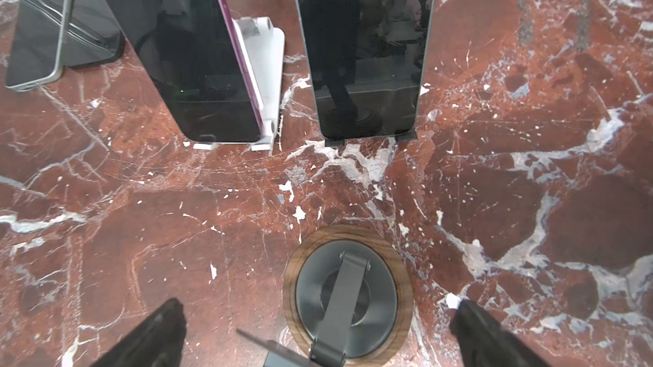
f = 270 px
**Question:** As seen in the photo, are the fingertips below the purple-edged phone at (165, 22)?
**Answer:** Yes.

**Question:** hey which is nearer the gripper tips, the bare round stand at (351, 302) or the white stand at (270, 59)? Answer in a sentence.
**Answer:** Closer one's the bare round stand.

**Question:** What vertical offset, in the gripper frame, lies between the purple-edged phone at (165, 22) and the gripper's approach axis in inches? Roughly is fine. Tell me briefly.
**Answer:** About 3 inches up.

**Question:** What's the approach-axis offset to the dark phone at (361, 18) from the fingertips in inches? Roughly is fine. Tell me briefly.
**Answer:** Roughly 4 inches.

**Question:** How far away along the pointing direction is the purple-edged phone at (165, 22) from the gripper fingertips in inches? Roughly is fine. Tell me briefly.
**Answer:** Around 5 inches to go.

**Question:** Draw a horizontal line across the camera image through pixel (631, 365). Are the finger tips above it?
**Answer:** Yes.

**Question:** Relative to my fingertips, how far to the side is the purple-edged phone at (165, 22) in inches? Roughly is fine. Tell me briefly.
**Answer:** Probably 3 inches left.

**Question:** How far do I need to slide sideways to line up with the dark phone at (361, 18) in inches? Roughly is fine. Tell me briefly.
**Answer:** Just about 1 inch right.

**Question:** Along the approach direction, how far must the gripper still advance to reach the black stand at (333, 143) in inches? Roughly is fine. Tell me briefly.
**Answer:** 5 inches more.

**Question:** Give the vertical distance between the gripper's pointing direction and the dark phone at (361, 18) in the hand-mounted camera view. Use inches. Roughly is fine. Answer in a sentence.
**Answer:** The dark phone at (361, 18) is 3 inches up.

